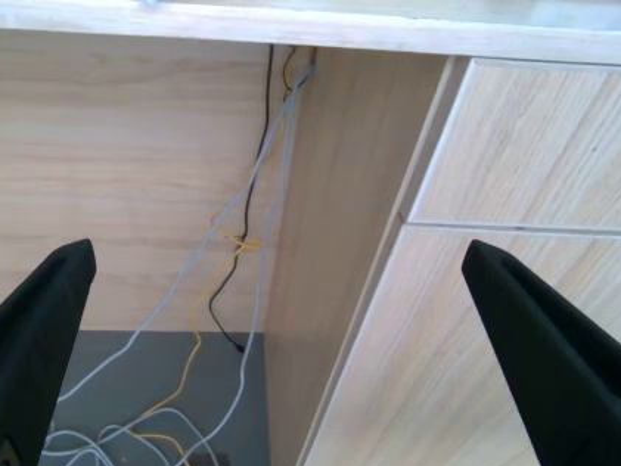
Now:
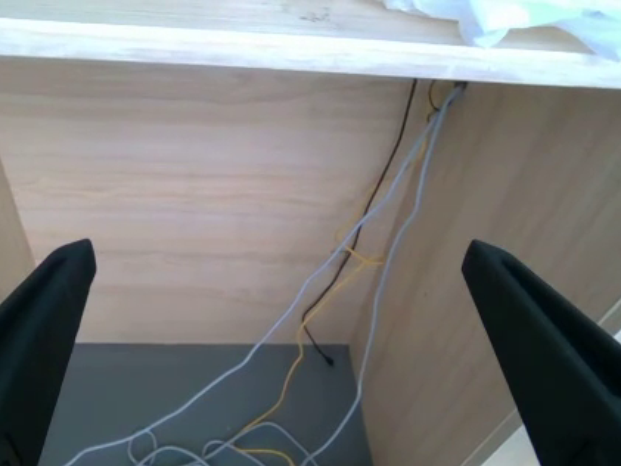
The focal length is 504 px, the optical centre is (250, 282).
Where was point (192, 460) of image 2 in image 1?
[86, 444]
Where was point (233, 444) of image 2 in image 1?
[130, 429]
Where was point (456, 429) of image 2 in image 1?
[303, 412]
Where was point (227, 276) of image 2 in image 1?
[126, 261]
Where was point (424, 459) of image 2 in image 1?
[290, 444]
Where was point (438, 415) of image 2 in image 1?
[296, 398]
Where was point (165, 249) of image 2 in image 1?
[58, 233]
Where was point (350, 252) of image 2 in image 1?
[244, 238]
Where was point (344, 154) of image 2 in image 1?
[218, 137]
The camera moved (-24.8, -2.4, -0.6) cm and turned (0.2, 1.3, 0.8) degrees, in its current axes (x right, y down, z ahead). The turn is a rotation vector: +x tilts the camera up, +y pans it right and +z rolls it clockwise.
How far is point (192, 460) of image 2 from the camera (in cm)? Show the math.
Same point in image 1: (86, 444)
Lens distortion: small
Without the rotation = (86, 444) rotated by (-0.2, -1.3, -0.8) degrees = (75, 450)
Parallax in x = 75 - 192 = -117 px
Pixels from centre = 75 - 250 = -175 px
Depth = (focal length · move right - pixels from centre · move ahead) / parallax = (504 · (-24.8) - (-175) · (-0.6)) / (-117) = (-12499.2 - 105) / (-117) = -12604.2 / (-117) = 107.7 cm
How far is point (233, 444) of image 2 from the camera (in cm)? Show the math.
Same point in image 1: (130, 429)
Lens distortion: small
Without the rotation = (130, 429) rotated by (-0.2, -1.3, -0.8) degrees = (120, 434)
Parallax in x = 120 - 233 = -113 px
Pixels from centre = 120 - 250 = -130 px
Depth = (focal length · move right - pixels from centre · move ahead) / parallax = (504 · (-24.8) - (-130) · (-0.6)) / (-113) = (-12499.2 - 78) / (-113) = -12577.2 / (-113) = 111.3 cm
